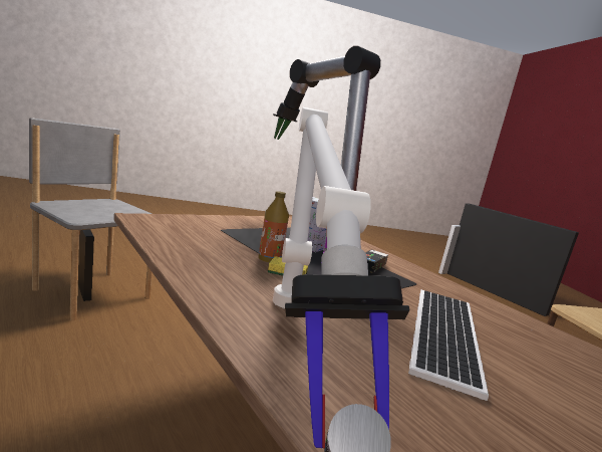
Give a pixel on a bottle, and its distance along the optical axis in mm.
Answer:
[274,229], 1061 mm

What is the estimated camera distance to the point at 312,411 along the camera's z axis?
1.107 feet

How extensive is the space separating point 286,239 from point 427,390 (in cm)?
39.1

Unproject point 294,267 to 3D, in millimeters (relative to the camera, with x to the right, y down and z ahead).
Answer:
(-14, 89, 805)

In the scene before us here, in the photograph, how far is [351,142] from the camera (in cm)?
129.3

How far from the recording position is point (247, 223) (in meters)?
1.488

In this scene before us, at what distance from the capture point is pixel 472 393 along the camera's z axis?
62.0 cm

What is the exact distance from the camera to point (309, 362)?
14.29 inches

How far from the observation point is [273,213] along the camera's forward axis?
105.4cm

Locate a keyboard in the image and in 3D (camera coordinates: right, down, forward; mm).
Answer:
[446,346], at (296, 242, 750)

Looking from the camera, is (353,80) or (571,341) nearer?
(571,341)

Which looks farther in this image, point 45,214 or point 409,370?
point 45,214

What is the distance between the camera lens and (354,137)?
129.0 centimetres

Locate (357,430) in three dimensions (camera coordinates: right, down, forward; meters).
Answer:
(0.042, 0.149, 0.271)

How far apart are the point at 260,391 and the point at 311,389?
0.227 m

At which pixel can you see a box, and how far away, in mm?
[375,260], 1166 mm

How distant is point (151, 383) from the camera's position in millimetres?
1412

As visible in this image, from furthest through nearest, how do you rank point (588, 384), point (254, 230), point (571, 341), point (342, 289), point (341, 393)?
point (254, 230)
point (571, 341)
point (588, 384)
point (341, 393)
point (342, 289)

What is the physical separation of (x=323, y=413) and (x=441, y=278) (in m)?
0.998

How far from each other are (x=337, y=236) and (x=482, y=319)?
0.704m
